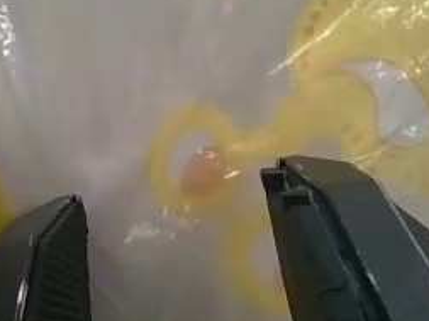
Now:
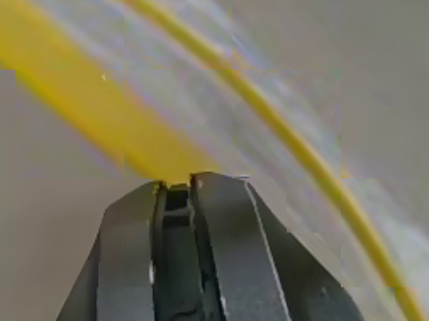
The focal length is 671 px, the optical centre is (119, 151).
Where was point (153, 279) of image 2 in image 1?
on the gripper
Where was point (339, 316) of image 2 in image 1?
on the gripper
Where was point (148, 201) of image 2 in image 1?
on the gripper
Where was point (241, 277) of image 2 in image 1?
on the gripper
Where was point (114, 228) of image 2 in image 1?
on the gripper
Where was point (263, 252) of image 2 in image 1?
on the gripper
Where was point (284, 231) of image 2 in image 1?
on the gripper
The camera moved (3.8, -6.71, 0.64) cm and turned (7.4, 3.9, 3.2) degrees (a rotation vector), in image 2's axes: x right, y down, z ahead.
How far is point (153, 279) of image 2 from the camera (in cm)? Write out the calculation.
Same point in image 1: it moves with the camera, so can't triangulate
Estimated depth ≈ 7.1 cm
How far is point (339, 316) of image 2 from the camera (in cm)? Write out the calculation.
Same point in image 1: it moves with the camera, so can't triangulate
Estimated depth ≈ 6.4 cm
